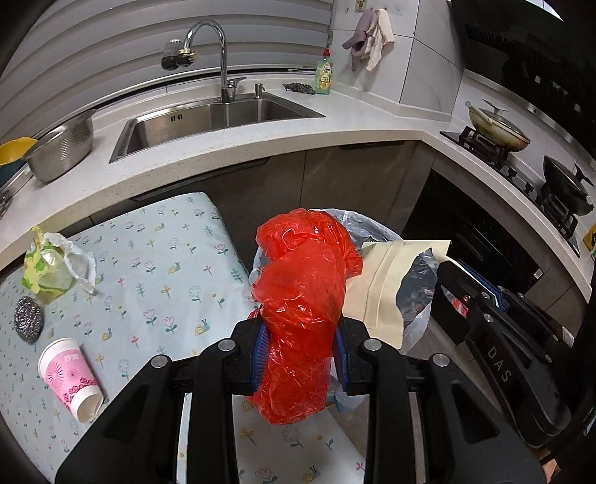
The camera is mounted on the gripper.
(1) What is the true 3D distance from the spot at pixel <308, 379> to the spot at pixel <114, 286> (inches)? Number only.
Solution: 11.7
(2) Find the distance between the spot at pixel <244, 88> and the spot at pixel <223, 349>. Measure in inches. Number only.
Solution: 39.1
(3) Which of the spot at pixel <223, 349> and the spot at pixel <308, 379> is at the front, depth-wise?
Solution: spot at pixel <223, 349>
(4) Quick one: depth of the spot at pixel <271, 177> (inches)? Number only.
Solution: 20.2
